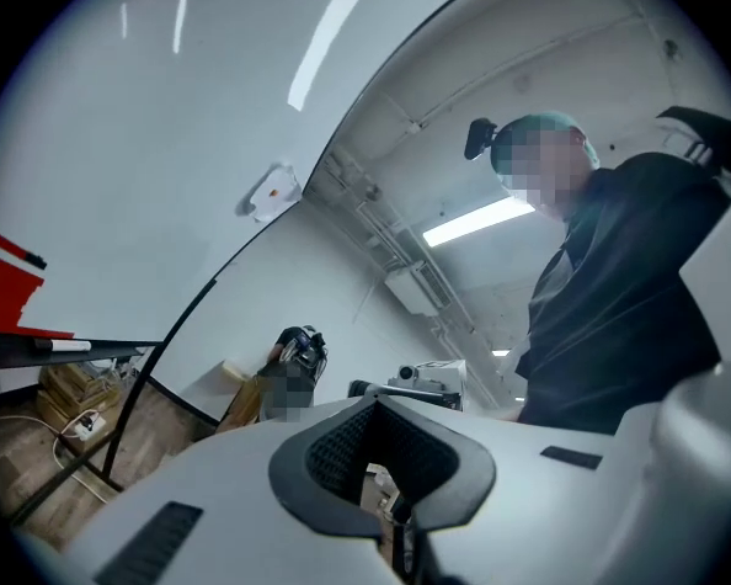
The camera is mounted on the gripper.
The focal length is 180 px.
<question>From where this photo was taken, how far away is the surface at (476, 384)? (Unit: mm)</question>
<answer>Around 4244 mm</answer>
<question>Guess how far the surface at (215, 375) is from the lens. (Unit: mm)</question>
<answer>Around 1641 mm</answer>
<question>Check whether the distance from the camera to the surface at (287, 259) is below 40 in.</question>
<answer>No</answer>
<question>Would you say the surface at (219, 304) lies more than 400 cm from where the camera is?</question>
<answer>No</answer>
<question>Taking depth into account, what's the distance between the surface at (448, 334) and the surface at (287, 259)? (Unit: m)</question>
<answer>Around 3.528 m</answer>
